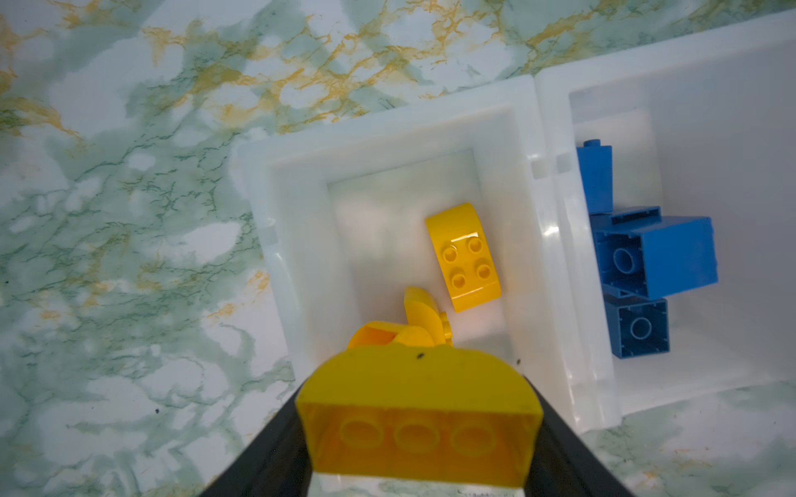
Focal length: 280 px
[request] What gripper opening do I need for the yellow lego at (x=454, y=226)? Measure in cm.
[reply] 3.2 centimeters.
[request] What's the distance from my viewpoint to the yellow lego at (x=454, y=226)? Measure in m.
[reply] 0.171 meters.
